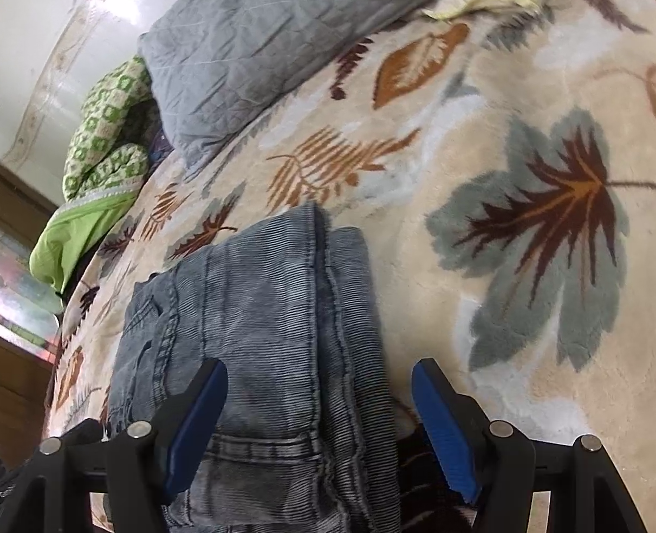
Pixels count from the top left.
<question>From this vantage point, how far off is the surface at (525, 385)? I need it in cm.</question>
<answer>The estimated depth of the surface at (525, 385) from the camera is 11.4 cm.</answer>
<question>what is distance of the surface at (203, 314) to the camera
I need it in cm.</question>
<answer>The camera sees the surface at (203, 314) at a depth of 18.2 cm.</answer>
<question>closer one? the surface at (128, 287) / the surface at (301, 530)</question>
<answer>Of the surface at (128, 287) and the surface at (301, 530), the camera is closer to the surface at (301, 530).</answer>
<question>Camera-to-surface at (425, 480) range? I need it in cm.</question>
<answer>The camera sees the surface at (425, 480) at a depth of 11.7 cm.</answer>
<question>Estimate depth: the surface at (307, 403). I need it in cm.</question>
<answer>By my estimate, the surface at (307, 403) is 13.8 cm from the camera.</answer>
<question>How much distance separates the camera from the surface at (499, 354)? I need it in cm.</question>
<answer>From the lens, the surface at (499, 354) is about 12.8 cm away.</answer>
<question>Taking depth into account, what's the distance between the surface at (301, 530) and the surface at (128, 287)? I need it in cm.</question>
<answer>The vector from the surface at (301, 530) to the surface at (128, 287) has a length of 46.1 cm.</answer>
